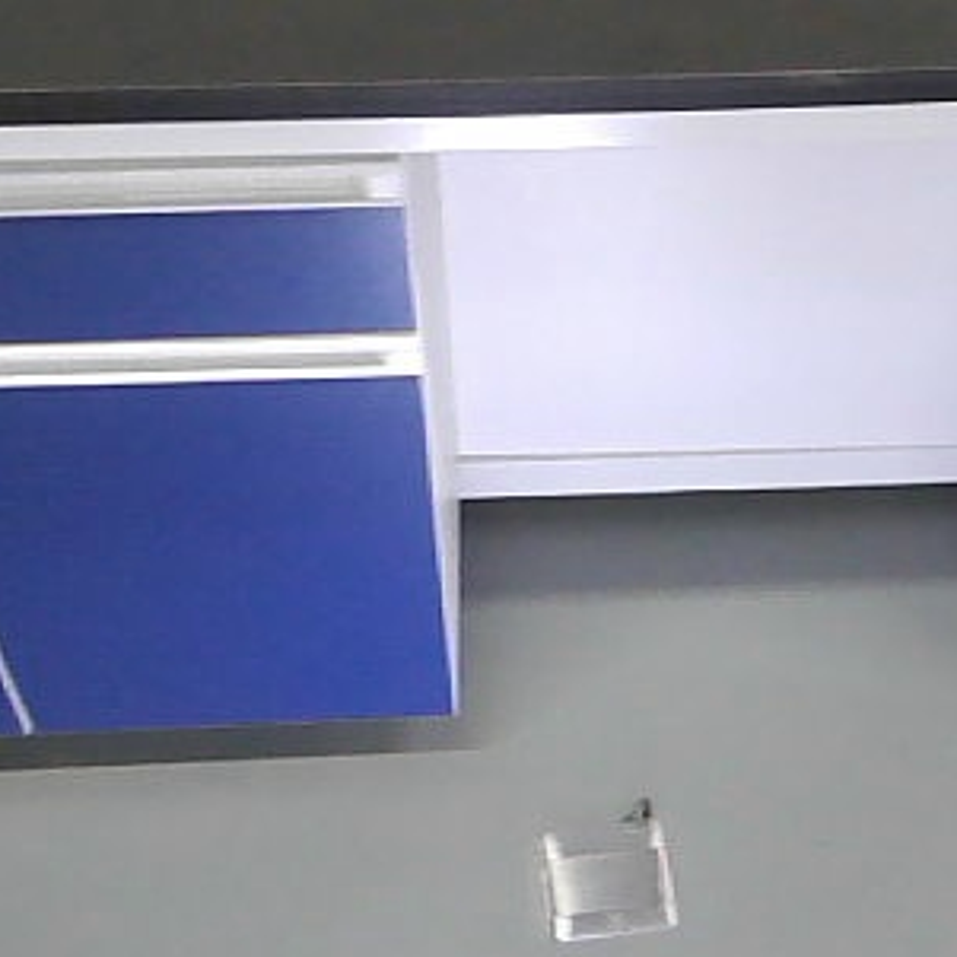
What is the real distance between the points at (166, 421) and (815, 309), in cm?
68.5
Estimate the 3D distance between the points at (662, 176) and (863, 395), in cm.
34.8
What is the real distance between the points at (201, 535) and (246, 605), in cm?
8.9
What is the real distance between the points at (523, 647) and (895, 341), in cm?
50.3
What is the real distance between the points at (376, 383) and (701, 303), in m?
0.49
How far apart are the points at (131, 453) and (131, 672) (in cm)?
27.6
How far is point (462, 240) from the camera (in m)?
1.50
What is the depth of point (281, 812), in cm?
153.7
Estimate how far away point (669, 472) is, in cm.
174.6
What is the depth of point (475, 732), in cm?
158.9
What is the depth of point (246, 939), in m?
1.44
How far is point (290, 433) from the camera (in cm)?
120.6
